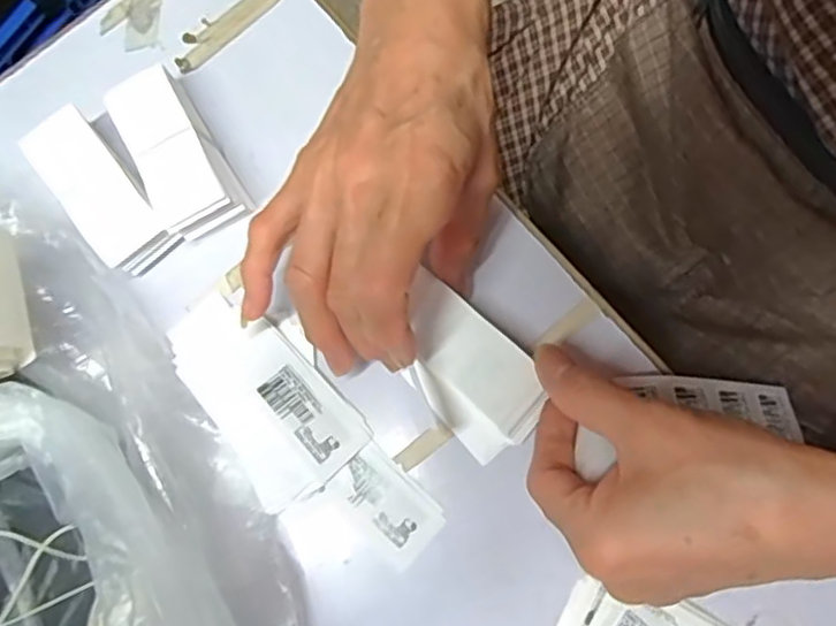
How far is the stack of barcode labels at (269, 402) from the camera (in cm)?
31.0
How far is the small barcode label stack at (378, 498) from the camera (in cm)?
30.4
